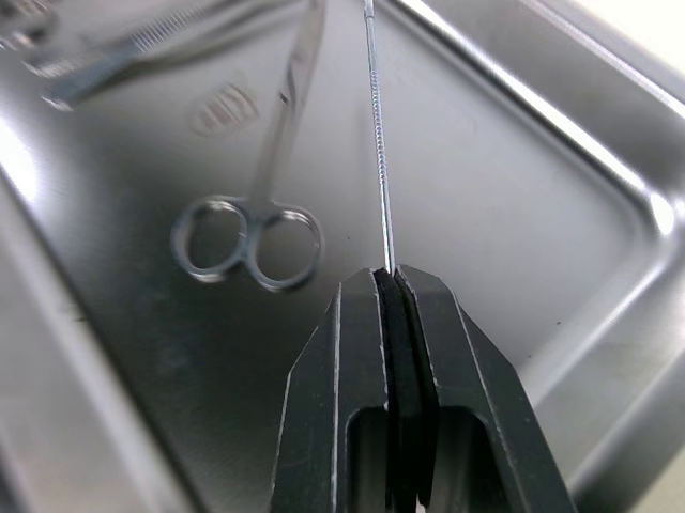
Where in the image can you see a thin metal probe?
(377, 138)

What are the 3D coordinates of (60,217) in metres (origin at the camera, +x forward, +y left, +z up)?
(0.137, 0.093, 0.012)

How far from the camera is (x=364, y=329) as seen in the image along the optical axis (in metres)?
0.07

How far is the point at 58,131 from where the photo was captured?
0.15m

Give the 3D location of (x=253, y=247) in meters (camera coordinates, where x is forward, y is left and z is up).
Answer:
(0.134, 0.029, 0.002)

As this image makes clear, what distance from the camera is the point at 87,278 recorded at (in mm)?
128

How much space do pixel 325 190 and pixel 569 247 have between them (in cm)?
8.4

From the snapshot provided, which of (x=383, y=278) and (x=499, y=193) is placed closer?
(x=383, y=278)

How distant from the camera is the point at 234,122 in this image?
0.517ft

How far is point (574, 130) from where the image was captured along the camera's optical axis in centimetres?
15.5

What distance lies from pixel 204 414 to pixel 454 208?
9.9cm

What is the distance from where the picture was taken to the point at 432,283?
0.261 ft

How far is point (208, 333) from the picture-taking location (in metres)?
0.12

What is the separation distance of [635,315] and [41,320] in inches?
7.13

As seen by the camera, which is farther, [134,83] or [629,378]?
[134,83]

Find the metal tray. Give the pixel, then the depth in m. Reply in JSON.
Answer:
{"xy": [558, 246], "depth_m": 0.140}

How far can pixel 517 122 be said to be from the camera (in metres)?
0.16

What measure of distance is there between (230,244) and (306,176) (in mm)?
35
